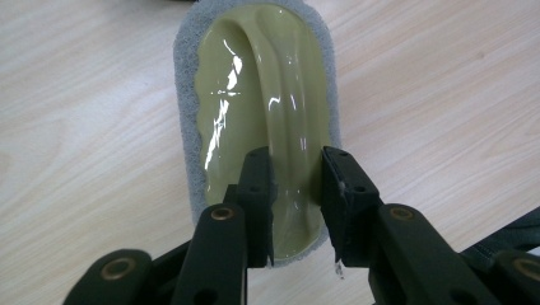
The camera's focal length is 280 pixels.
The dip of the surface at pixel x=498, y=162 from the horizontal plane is 0°.
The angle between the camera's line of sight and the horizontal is 77°.
